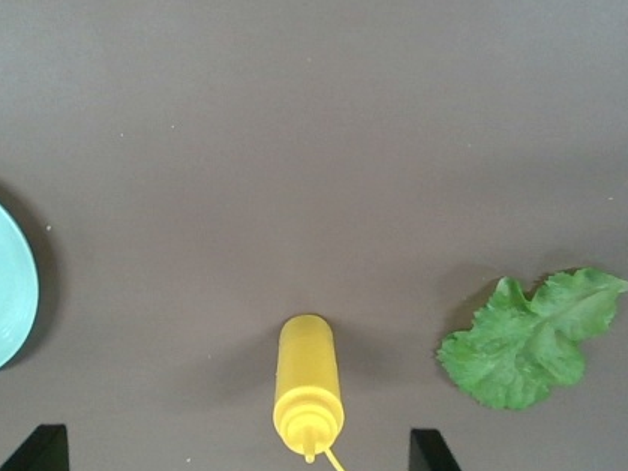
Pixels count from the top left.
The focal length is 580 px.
Along the camera's viewing axis, the yellow bottle @ (306, 414) is 37.5 centimeters out.
Distance from the fingertips to the leaf @ (520, 351): 41.1 centimeters.
The yellow bottle @ (306, 414) is positioned to the gripper's right.
